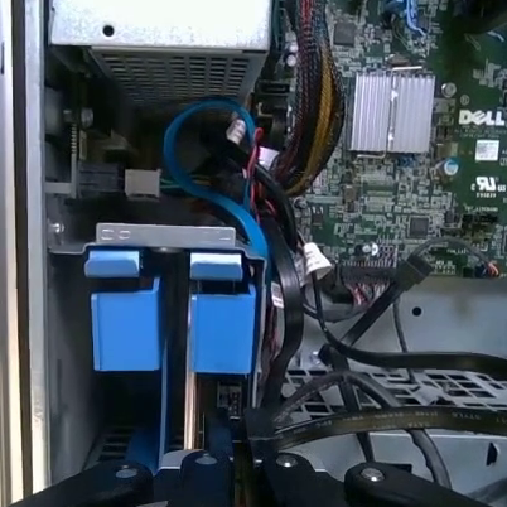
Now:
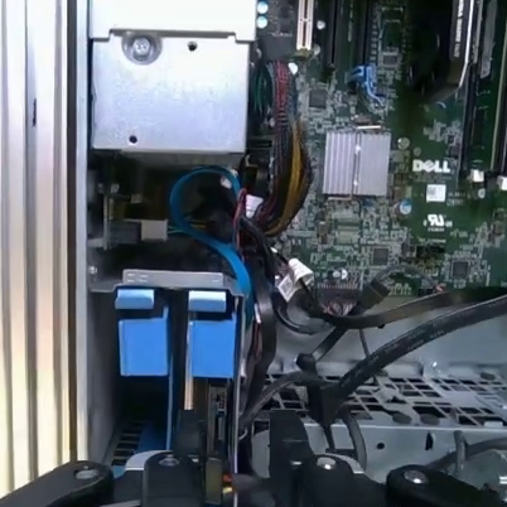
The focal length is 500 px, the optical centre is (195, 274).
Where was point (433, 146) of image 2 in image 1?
[484, 93]
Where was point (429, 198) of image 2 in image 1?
[479, 157]
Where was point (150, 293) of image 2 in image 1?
[134, 255]
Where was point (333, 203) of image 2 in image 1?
[363, 162]
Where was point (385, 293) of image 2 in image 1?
[426, 271]
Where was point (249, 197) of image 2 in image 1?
[263, 149]
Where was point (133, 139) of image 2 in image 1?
[108, 30]
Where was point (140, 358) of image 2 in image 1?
[122, 347]
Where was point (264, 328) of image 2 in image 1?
[286, 310]
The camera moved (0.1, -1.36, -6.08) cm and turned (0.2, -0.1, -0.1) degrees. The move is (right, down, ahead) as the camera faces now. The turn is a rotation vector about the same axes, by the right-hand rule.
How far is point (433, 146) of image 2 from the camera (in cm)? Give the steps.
In image 1: (484, 93)
Lens distortion: small
Corrected for the turn = (484, 93) rotated by (-0.2, 0.1, 0.1) degrees = (485, 95)
Disparity in x = 485 - 433 = 52 px
Pixels from centre = 485 - 195 = 290 px
Depth = (focal length * move right - pixels from centre * move ahead) / disparity = (500 * 0.1 - 290 * (-6.08)) / 52 = (50 - (-1763.2)) / 52 = 1813.2 / 52 = 34.9 cm
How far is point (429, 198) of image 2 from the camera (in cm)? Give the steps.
In image 1: (479, 157)
Lens distortion: small
Corrected for the turn = (479, 157) rotated by (-0.2, 0.1, 0.1) degrees = (480, 159)
Disparity in x = 480 - 429 = 51 px
Pixels from centre = 480 - 195 = 285 px
Depth = (focal length * move right - pixels from centre * move ahead) / disparity = (500 * 0.1 - 285 * (-6.08)) / 51 = (50 - (-1732.8)) / 51 = 1782.8 / 51 = 35.0 cm
